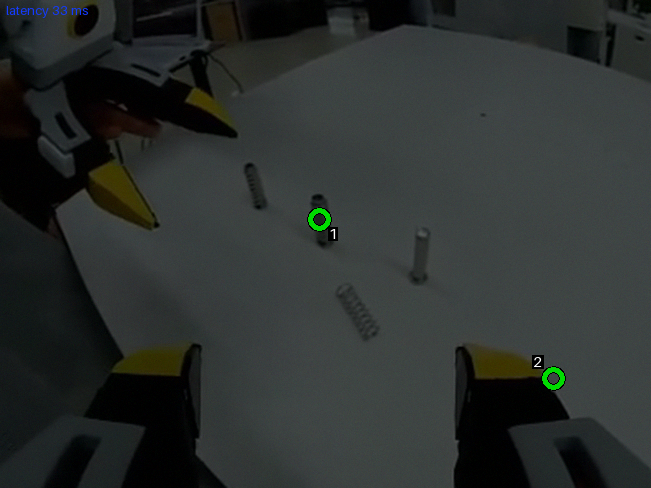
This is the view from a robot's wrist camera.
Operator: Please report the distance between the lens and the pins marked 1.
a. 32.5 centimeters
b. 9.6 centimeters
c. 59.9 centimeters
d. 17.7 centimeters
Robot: a. 32.5 centimeters
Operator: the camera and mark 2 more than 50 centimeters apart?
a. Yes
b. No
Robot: b. No
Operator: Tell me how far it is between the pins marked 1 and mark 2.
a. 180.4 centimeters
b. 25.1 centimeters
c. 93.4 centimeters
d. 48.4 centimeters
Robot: b. 25.1 centimeters
